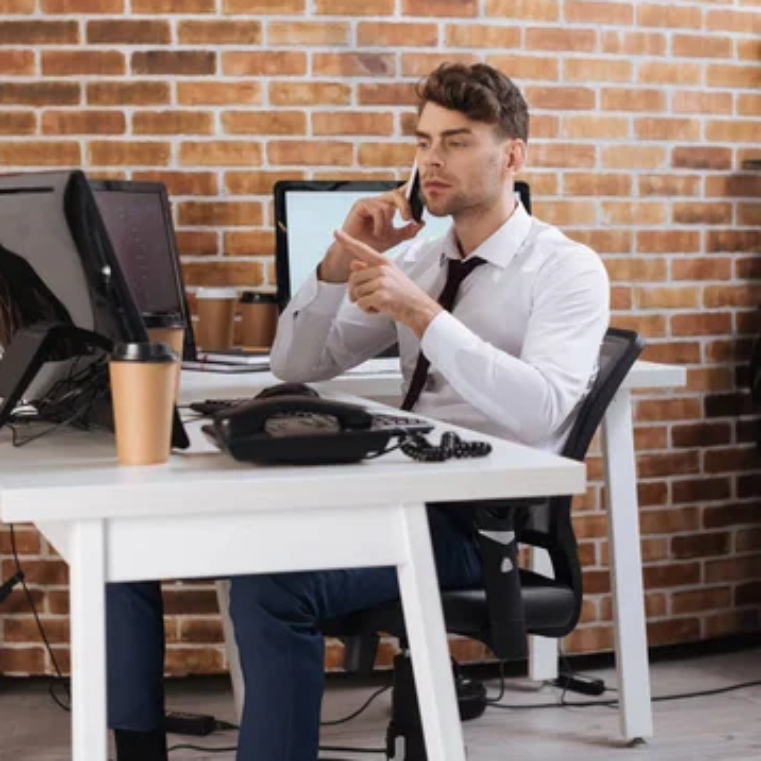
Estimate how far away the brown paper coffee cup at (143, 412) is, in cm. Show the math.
Opposite edges: (143, 343), (143, 467)
Actual span ≈ 14.5 cm
Apparent span = 467 - 343 = 124 px
Focal length ≈ 1510 px
Distance = focal length × actual span / apparent span = 1510 × 14.5 / 124 = 176.6 cm
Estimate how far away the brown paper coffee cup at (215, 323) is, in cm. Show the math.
Opposite edges: (215, 287), (215, 352)
Actual span ≈ 14.2 cm
Apparent span = 352 - 287 = 65 px
Distance = focal length × actual span / apparent span = 1510 × 14.2 / 65 = 329.9 cm
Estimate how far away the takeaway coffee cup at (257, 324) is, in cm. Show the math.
Opposite edges: (257, 289), (257, 351)
Actual span ≈ 13.6 cm
Apparent span = 351 - 289 = 62 px
Distance = focal length × actual span / apparent span = 1510 × 13.6 / 62 = 331.2 cm
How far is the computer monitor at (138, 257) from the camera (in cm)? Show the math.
Opposite edges: (126, 180), (191, 359)
Actual span ≈ 39.9 cm
Apparent span = √((191 - 126)² + (359 - 180)²) = 190 px
Distance = focal length × actual span / apparent span = 1510 × 39.9 / 190 = 317.1 cm
